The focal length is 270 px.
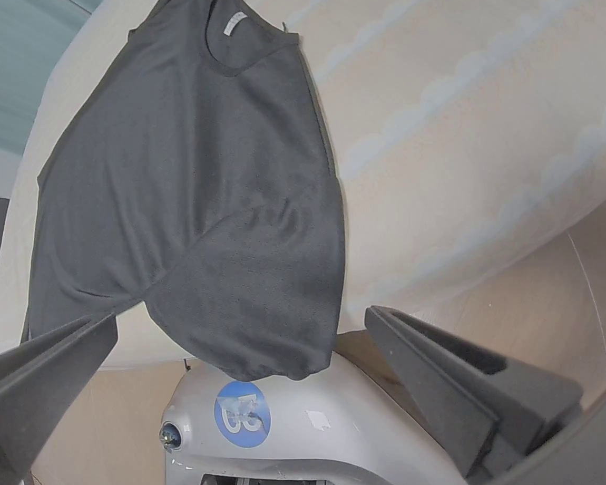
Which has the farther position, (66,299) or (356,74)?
(66,299)

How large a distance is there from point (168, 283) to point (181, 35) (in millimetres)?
316

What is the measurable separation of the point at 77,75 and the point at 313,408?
1.012 meters

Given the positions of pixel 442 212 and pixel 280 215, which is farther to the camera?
pixel 280 215

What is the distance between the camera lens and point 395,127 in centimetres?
15.5

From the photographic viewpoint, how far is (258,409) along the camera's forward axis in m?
0.338

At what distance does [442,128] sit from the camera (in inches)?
5.63

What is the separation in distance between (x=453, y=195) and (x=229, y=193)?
0.147 m

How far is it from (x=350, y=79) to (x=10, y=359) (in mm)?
220

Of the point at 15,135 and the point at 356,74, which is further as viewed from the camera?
the point at 15,135

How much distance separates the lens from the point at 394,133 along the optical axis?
155mm

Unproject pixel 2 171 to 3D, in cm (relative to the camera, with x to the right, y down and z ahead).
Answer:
(-256.3, -46.7, 138.3)

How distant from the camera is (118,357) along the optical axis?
26.5cm

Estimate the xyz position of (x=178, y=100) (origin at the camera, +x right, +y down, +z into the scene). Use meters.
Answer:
(-0.130, -0.151, 0.244)

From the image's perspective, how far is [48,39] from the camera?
34.20 inches

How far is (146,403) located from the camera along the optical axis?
30.60 inches

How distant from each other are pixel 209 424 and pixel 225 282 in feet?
1.017

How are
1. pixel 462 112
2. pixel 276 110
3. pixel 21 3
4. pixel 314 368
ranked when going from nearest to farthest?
pixel 462 112
pixel 314 368
pixel 276 110
pixel 21 3

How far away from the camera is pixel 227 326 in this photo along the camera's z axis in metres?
0.186

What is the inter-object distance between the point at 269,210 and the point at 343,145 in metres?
0.064

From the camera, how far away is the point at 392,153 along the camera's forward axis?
6.09 inches

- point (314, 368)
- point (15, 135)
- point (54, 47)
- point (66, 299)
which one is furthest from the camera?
point (15, 135)

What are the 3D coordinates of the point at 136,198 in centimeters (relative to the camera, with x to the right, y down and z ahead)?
(-17.4, -4.1, 24.9)
